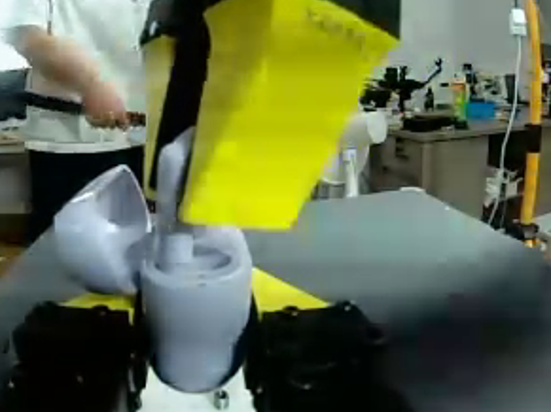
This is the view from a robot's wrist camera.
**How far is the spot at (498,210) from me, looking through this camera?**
1.65 m

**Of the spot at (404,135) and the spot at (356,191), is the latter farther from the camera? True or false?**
false

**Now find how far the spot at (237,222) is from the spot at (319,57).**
0.03 m

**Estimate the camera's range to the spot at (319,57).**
0.05 m

